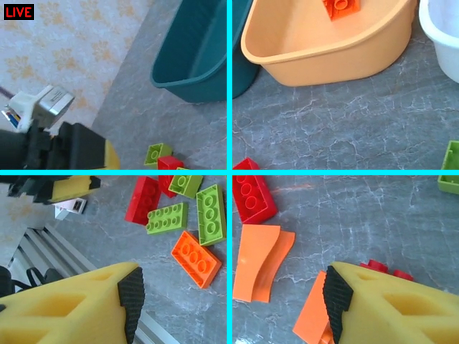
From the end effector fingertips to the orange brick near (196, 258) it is 22 centimetres.
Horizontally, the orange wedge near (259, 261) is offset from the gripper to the right.
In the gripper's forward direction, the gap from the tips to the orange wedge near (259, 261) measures 11 centimetres.
